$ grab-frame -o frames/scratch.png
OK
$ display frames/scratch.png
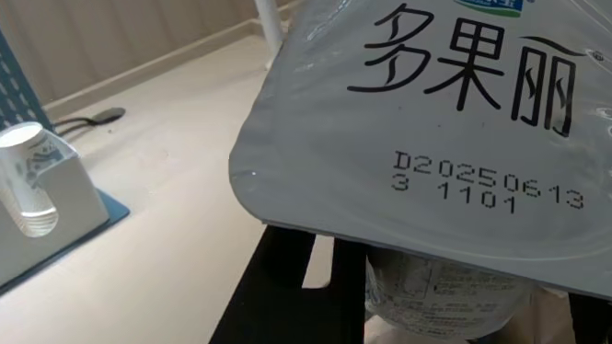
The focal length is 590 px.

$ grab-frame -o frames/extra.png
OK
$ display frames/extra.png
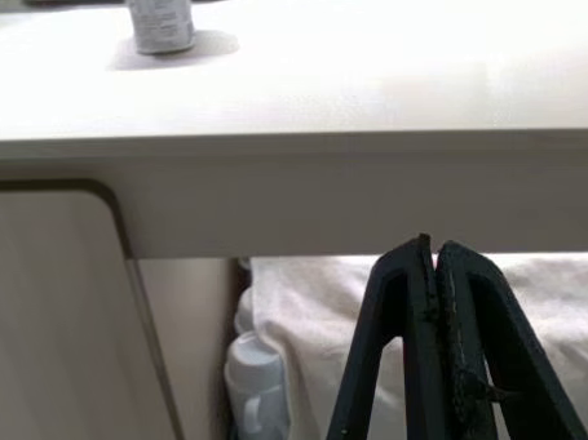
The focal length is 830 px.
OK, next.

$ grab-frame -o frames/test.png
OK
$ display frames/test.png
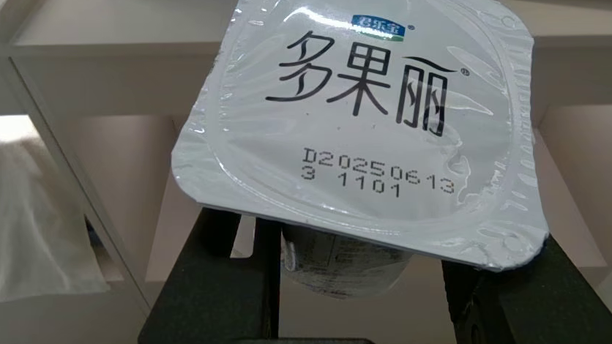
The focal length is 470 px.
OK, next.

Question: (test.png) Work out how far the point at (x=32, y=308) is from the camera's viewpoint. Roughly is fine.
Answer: 89 centimetres

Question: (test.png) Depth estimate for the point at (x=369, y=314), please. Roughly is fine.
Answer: 95 centimetres

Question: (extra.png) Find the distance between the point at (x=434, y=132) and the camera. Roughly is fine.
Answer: 52 centimetres

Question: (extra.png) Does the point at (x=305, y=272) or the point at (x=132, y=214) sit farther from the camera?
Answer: the point at (x=305, y=272)

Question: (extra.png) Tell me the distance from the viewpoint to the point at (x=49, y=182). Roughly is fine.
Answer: 58 centimetres

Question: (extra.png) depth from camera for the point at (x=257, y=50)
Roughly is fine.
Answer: 64 centimetres

